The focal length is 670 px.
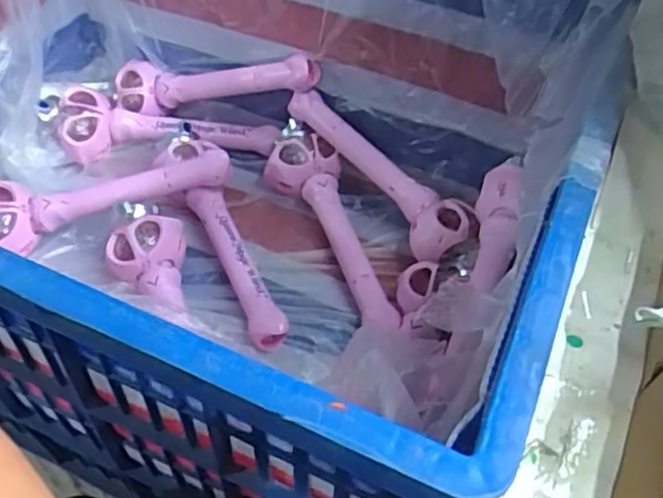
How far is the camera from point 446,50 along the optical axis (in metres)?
0.811

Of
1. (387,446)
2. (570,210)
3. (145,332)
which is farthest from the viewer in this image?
(570,210)

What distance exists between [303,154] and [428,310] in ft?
1.400

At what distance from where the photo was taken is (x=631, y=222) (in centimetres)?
44.7

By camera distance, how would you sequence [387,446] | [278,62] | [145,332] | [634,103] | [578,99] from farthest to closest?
[278,62] → [578,99] → [634,103] → [145,332] → [387,446]

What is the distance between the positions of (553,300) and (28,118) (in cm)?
84.4

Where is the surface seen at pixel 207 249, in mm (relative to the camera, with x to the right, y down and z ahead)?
(-165, 1, 895)

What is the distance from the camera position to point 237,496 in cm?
52.5

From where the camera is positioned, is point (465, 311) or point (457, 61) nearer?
point (465, 311)

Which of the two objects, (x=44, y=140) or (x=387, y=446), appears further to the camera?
(x=44, y=140)

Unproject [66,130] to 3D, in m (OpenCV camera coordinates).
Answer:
(-0.382, -0.170, 0.969)

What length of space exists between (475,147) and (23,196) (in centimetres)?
59.0

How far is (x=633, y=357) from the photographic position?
38.7 centimetres

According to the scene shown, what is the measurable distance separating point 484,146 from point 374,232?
0.187m

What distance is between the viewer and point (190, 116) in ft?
3.377

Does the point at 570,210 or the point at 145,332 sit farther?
the point at 570,210

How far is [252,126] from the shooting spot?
103.6cm

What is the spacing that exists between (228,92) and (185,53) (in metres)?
0.103

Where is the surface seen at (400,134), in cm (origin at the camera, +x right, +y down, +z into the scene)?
(9.5, -15.8, 92.8)

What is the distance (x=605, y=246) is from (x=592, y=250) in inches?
0.40

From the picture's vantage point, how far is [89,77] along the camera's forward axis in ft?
3.542

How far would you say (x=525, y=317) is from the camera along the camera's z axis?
37.6 cm

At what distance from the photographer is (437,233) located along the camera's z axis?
33.14 inches
